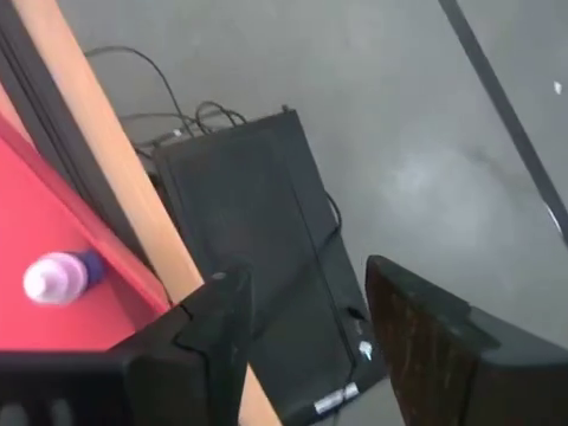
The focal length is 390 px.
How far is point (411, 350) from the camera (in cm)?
7.7
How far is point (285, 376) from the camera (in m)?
0.538
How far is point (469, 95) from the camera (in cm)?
135.9
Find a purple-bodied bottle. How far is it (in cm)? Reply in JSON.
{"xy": [62, 276], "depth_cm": 16.4}
